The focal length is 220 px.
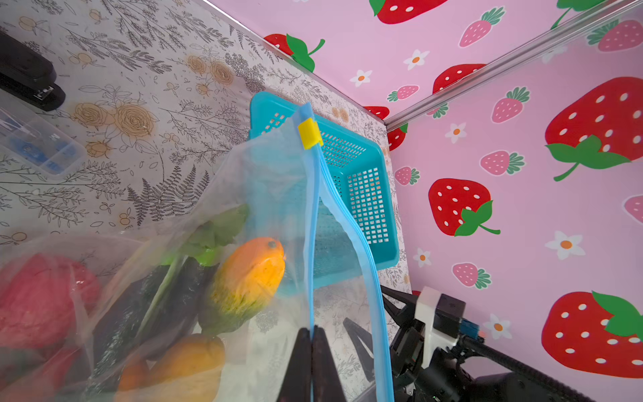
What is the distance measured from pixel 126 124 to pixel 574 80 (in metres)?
0.938

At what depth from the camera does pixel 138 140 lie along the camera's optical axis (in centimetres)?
29.4

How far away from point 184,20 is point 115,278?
0.381m

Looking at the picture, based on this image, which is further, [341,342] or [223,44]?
[341,342]

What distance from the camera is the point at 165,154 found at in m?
0.313

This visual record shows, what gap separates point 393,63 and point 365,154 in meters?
0.287

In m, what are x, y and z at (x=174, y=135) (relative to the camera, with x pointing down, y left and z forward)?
(-0.103, 0.199, 0.326)

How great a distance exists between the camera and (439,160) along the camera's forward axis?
0.757 meters

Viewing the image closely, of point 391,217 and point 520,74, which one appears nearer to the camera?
point 391,217

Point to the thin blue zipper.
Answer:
(311, 244)

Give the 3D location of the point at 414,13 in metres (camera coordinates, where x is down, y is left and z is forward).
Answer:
(-0.406, -0.227, 0.495)

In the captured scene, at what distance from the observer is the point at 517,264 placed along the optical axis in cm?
60.1

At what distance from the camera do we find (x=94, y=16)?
0.286 meters

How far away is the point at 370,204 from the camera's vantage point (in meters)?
0.542

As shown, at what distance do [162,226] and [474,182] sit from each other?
2.616ft

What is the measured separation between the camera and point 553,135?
1.867 feet

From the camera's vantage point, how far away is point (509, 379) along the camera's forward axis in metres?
0.228

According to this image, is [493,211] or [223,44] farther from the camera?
[493,211]
